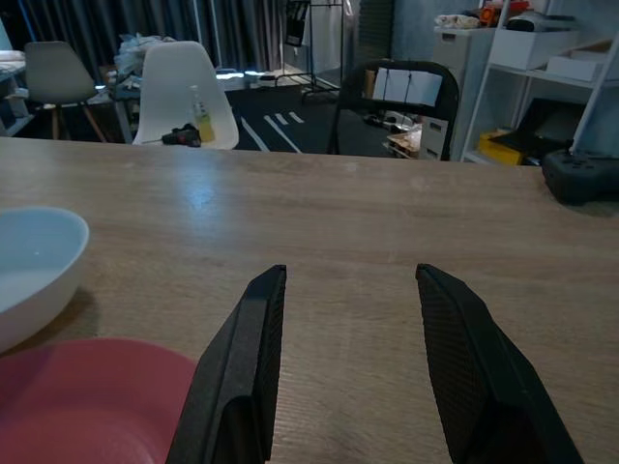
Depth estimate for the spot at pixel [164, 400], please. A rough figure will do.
20 centimeters
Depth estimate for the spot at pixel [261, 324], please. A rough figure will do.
8 centimeters
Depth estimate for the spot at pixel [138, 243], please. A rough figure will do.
35 centimeters
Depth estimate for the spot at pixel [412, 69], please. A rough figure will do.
118 centimeters
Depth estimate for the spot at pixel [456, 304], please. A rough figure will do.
8 centimeters
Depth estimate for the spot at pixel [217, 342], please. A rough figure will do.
8 centimeters
